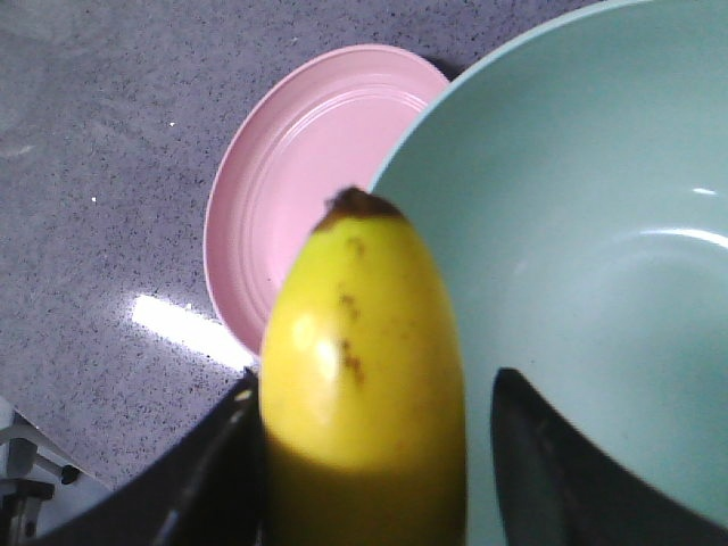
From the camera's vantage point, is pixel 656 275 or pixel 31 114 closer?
pixel 656 275

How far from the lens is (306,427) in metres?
0.090

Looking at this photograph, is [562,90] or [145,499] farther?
[562,90]

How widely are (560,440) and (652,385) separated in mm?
168

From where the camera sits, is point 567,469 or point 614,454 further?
point 614,454

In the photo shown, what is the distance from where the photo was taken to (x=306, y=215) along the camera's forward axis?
0.368m

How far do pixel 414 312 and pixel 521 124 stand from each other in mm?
155

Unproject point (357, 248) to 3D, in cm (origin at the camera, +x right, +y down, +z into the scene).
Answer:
(-0.2, -0.2, 9.5)

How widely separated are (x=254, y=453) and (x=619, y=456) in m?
0.183

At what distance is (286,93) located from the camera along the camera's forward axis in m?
0.377

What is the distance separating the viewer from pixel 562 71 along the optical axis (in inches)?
7.96

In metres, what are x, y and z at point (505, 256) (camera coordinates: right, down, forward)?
(0.061, -0.002, 0.247)

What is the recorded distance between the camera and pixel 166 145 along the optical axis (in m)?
0.492

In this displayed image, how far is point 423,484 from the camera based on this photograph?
9.1 cm

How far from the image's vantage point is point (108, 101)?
1.880ft

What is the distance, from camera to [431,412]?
92 millimetres

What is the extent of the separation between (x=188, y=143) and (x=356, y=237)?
41.7cm

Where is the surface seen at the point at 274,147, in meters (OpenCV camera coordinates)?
(-0.065, -0.079, 0.389)

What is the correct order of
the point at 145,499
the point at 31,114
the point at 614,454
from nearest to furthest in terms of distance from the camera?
the point at 145,499
the point at 614,454
the point at 31,114

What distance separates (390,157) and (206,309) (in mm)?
238

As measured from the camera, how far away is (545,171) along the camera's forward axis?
23.8 cm

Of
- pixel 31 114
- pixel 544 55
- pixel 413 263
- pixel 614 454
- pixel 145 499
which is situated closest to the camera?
pixel 145 499

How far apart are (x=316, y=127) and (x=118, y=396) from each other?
261mm
